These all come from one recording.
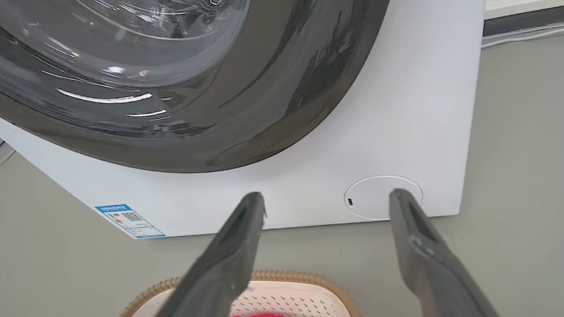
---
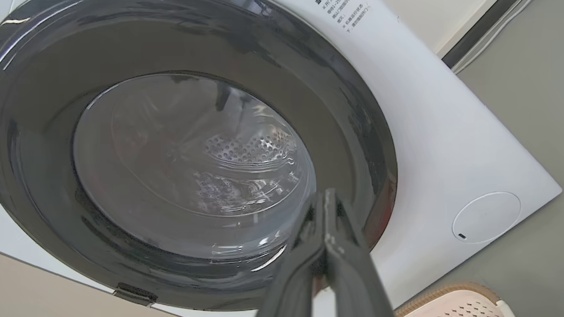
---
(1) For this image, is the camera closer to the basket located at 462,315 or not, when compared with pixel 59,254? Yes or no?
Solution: Yes.
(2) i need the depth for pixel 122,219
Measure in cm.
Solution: 47.0 centimeters.
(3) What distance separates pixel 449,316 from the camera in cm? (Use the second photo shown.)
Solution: 37.5 centimeters.
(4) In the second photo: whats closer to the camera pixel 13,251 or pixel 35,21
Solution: Pixel 35,21.
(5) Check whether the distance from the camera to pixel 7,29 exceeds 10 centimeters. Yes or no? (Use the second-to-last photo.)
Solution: Yes.
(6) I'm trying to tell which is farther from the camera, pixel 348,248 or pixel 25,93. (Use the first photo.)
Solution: Pixel 348,248.
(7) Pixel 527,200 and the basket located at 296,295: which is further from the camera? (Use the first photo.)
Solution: Pixel 527,200.
